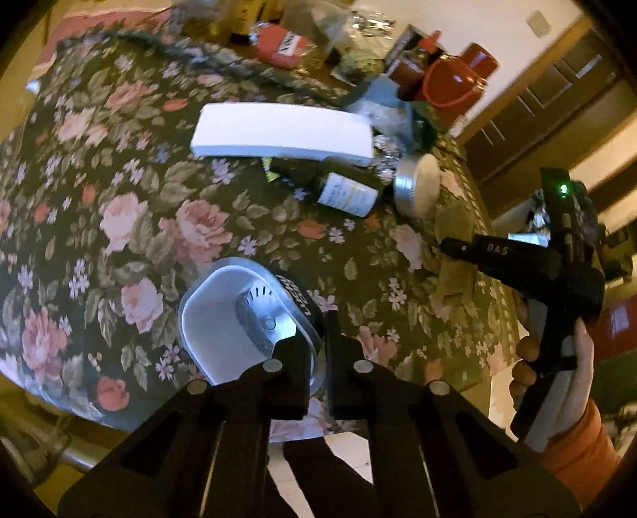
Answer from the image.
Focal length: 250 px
Prompt: How long is the white label at pixel column 341, row 193 in actual size?
[a] 4 centimeters
[b] 2 centimeters
Response: [a] 4 centimeters

Prompt: Please compute the straight-line distance between the white label at pixel column 341, row 193 and the dark floral cloth at pixel column 114, row 218.
[a] 18 centimeters
[b] 29 centimeters
Response: [a] 18 centimeters

